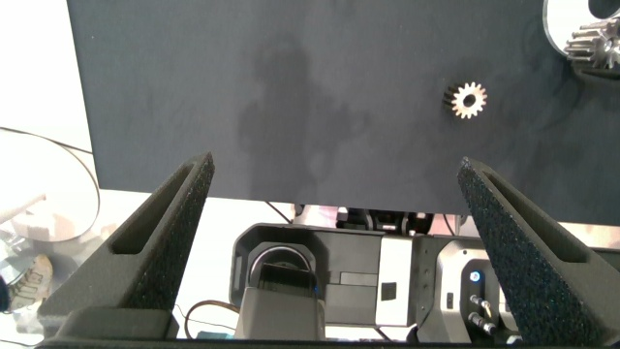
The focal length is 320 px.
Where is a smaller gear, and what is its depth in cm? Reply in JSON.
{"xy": [463, 96], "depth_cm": 36.3}
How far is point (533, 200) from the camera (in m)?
0.45
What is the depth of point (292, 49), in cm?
35.8
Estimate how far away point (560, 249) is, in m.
0.09
